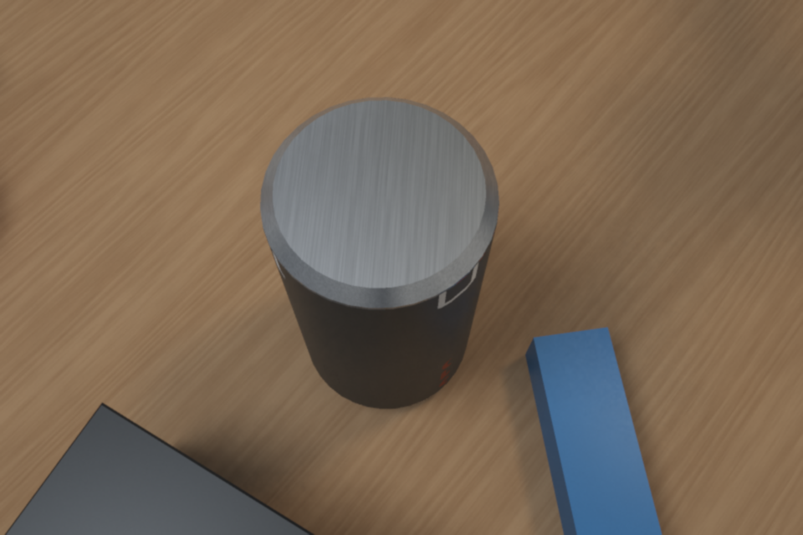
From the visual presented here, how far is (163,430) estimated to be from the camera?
31.0 centimetres

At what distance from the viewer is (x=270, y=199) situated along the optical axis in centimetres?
21.3

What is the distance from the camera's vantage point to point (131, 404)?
31.4 centimetres

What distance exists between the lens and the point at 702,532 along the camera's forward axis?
29.4cm

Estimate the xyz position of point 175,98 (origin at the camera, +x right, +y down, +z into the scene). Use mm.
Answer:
(-107, -80, 372)

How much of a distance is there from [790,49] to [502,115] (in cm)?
14.7

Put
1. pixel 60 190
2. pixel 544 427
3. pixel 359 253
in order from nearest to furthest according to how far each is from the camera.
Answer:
1. pixel 359 253
2. pixel 544 427
3. pixel 60 190

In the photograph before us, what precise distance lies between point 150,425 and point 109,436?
79 millimetres

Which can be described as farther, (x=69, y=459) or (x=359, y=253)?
(x=69, y=459)

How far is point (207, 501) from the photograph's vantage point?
226 millimetres

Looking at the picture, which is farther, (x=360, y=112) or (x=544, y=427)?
(x=544, y=427)

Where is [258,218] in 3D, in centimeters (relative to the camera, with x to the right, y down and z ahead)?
(-6.3, -2.2, 34.7)

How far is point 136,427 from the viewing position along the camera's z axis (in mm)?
235

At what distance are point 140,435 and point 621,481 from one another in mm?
165

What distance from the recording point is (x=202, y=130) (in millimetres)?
365

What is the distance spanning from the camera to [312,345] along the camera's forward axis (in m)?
0.27

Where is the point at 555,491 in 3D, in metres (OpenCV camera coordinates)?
(0.058, 0.085, 0.298)

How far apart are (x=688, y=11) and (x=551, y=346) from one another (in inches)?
7.96

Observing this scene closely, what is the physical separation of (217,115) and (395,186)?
7.18 inches

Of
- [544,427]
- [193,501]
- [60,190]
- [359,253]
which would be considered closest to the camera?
[359,253]

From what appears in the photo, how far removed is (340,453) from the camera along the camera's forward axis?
1.004 feet

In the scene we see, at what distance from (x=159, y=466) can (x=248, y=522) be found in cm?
3.1

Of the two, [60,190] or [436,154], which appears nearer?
[436,154]
